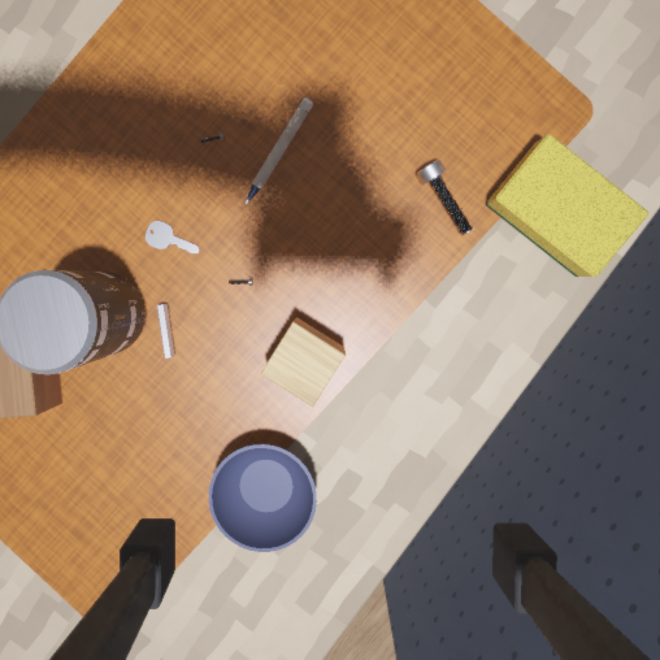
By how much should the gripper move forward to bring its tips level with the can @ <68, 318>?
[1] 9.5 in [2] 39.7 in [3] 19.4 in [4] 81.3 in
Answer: 1
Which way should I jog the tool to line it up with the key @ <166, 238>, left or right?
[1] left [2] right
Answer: 1
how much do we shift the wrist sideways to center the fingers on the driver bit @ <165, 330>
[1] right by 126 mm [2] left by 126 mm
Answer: 2
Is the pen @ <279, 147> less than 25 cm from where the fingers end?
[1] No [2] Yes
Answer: 1
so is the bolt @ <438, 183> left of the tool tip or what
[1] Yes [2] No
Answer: 2
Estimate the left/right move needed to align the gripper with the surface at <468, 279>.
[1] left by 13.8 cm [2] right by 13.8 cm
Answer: 2
